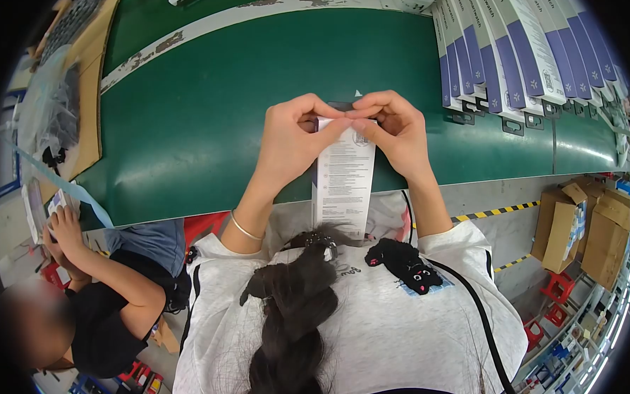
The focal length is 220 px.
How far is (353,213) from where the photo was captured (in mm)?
295

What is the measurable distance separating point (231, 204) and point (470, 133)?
1.329 feet

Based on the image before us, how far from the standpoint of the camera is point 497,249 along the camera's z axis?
1.150 meters

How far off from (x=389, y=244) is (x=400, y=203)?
0.225 m

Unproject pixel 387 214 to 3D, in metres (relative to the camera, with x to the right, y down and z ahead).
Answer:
(0.140, 0.033, 0.401)

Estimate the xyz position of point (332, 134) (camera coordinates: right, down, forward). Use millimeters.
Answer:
(18, -66, 223)

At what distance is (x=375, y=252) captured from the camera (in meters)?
0.233

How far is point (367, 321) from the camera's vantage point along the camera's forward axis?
0.499 feet

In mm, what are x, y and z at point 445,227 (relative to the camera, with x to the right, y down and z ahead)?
(200, 45, 286)

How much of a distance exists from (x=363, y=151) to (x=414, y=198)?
106 mm

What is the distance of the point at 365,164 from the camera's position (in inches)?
10.35

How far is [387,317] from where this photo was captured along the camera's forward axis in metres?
0.156

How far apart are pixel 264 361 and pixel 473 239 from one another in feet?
1.174

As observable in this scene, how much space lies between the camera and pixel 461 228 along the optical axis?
0.978 feet

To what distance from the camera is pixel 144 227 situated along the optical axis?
504 mm

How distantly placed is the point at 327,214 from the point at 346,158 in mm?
82

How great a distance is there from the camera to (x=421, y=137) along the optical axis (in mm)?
218

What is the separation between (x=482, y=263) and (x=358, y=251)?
0.198 meters
